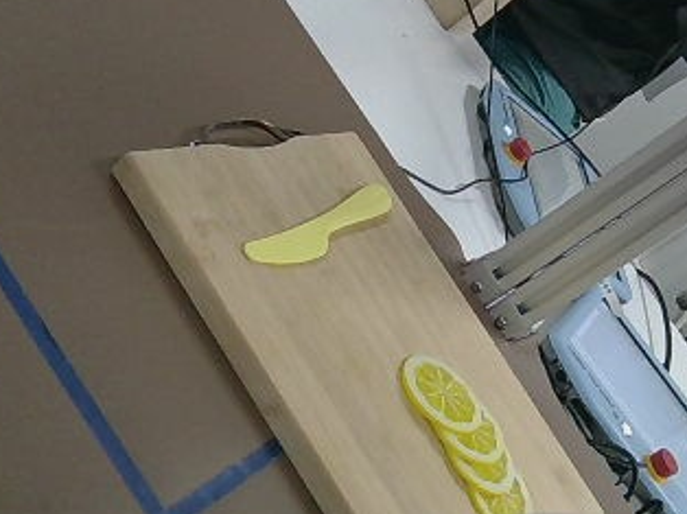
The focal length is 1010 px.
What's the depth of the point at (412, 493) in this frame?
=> 54.9 centimetres
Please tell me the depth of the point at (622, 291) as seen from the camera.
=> 121.9 centimetres
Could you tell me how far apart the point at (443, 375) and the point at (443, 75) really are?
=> 73.6 centimetres
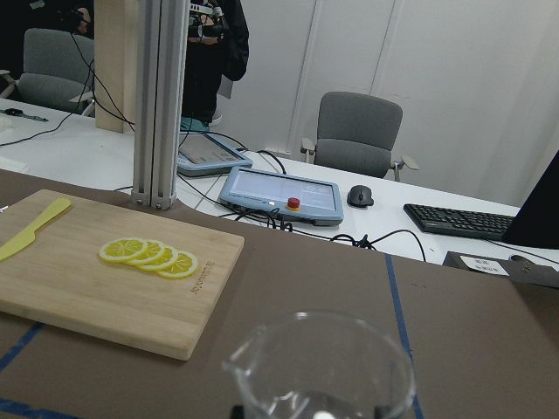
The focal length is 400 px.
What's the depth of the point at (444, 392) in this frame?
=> 43.2 centimetres
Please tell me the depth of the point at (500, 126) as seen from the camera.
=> 241.5 centimetres
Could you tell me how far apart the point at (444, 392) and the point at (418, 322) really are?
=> 11.0 centimetres
